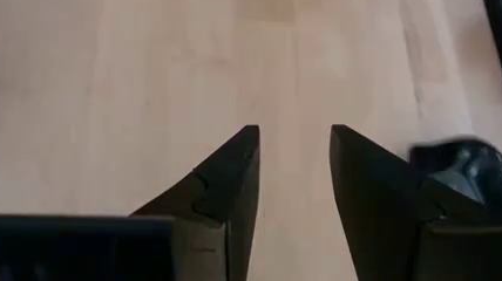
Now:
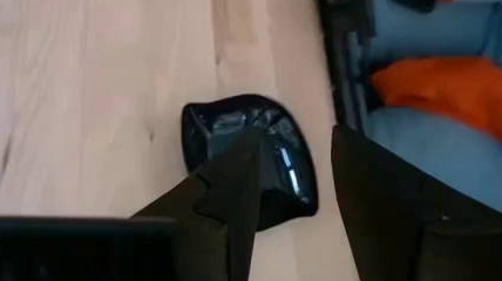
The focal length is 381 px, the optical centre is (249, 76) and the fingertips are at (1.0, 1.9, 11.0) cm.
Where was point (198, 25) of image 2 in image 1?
[395, 60]
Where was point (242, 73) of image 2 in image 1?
[439, 109]
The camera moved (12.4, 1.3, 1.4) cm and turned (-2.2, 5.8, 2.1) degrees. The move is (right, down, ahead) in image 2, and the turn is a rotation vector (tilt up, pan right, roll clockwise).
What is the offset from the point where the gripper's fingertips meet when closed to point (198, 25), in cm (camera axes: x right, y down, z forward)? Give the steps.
Same point in image 1: (395, 60)
Lens distortion: small
Without the rotation = (395, 60) rotated by (2.2, -5.8, -2.1) degrees = (352, 42)
Parallax in x = 352 − 198 = 154 px
Pixels from centre = 352 − 249 = 103 px
Depth = (focal length × move right − pixels from centre × move ahead) ÷ parallax = (381 × 12.4 − 103 × 1.4) ÷ 154 = (4724.4 − 144.2) ÷ 154 = 4580.2 ÷ 154 = 29.7 cm
Right of the camera = (x − centre x) × depth ÷ focal length = (198 − 249) × 29.7 ÷ 381 = -4.0 cm
Down from the camera = (y − centre y) × depth ÷ focal length = (25 − 76) × 29.7 ÷ 381 = -4.0 cm
Offset = (right, down, depth) − fingertips = (-4.0, -4.0, 29.7) − (1.0, 1.9, 11.0) = (-5.0, -5.9, 18.7) cm
If I closed now, would that point be between the fingertips? no
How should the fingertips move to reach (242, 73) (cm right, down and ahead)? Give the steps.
Same point in image 1: (439, 109)
Lens distortion: small
Without the rotation = (439, 109) rotated by (2.2, -5.8, -2.1) degrees = (393, 87)
Parallax in x = 393 − 242 = 151 px
Pixels from centre = 393 − 249 = 144 px
Depth = (focal length × move right − pixels from centre × move ahead) ÷ parallax = (381 × 12.4 − 144 × 1.4) ÷ 151 = (4724.4 − 201.6) ÷ 151 = 4522.8 ÷ 151 = 30.0 cm
Right of the camera = (x − centre x) × depth ÷ focal length = (242 − 249) × 30.0 ÷ 381 = -0.6 cm
Down from the camera = (y − centre y) × depth ÷ focal length = (73 − 76) × 30.0 ÷ 381 = -0.2 cm
Offset = (right, down, depth) − fingertips = (-0.6, -0.2, 30.0) − (1.0, 1.9, 11.0) = (-1.6, -2.1, 19.0) cm
If I closed now, would that point be between the fingertips? no
